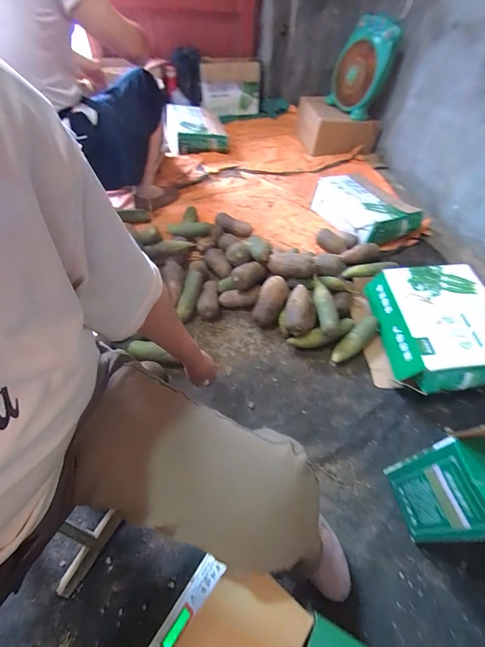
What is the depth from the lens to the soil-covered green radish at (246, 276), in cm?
94.1
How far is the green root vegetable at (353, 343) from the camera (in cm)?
87.9
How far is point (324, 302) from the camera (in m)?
0.866
